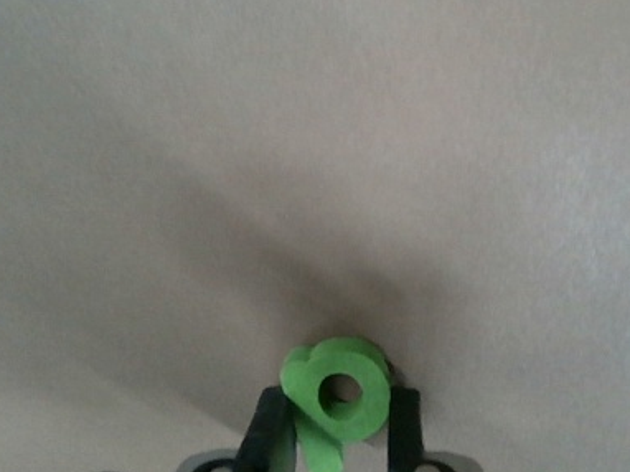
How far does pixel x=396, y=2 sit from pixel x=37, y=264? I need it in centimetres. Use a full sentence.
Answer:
A string stretched from pixel x=37, y=264 to pixel x=396, y=2 would measure 10.4 centimeters.
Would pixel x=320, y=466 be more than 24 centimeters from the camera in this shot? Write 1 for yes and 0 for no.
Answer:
0
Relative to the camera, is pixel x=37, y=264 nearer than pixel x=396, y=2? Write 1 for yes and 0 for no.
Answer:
0
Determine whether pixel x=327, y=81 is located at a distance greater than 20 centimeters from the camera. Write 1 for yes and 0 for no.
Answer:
0
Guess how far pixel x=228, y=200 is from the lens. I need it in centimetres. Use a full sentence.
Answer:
Looking through the camera, pixel x=228, y=200 is about 15.1 centimeters away.
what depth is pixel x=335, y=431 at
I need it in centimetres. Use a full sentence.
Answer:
Pixel x=335, y=431 appears at a camera distance of 15.2 centimeters.
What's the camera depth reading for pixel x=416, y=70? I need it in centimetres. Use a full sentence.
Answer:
Looking through the camera, pixel x=416, y=70 is about 14.0 centimeters away.
